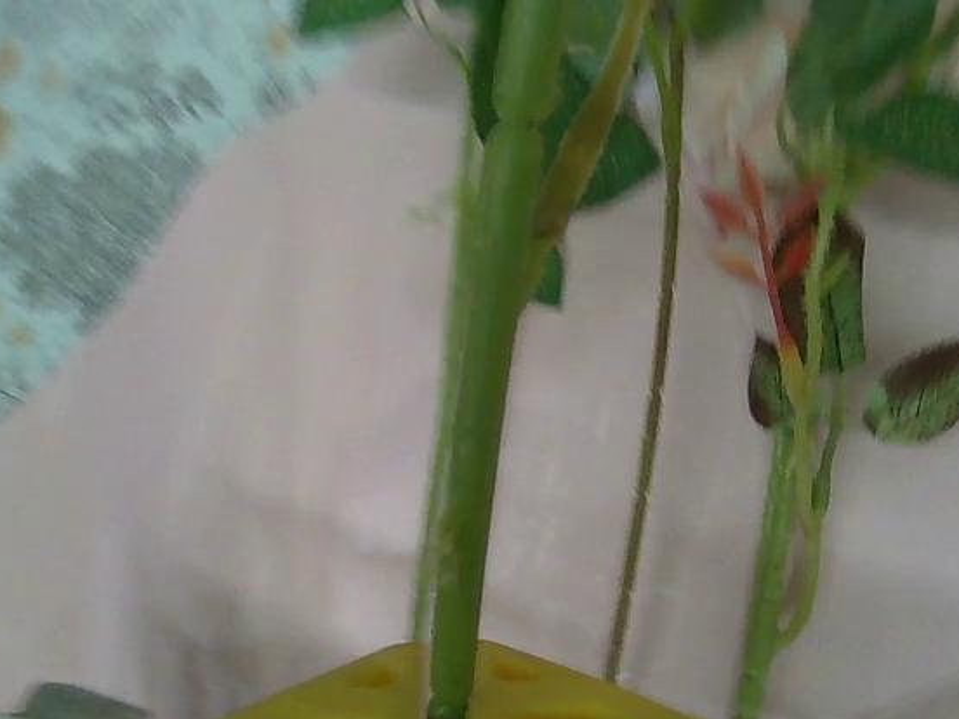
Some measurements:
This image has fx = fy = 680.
* **forward gap from fingertips along the tool axis to the stem at x=621, y=629:** 7 centimeters
* **the stem at x=621, y=629 lateral offset from jaws:** right: 5 centimeters
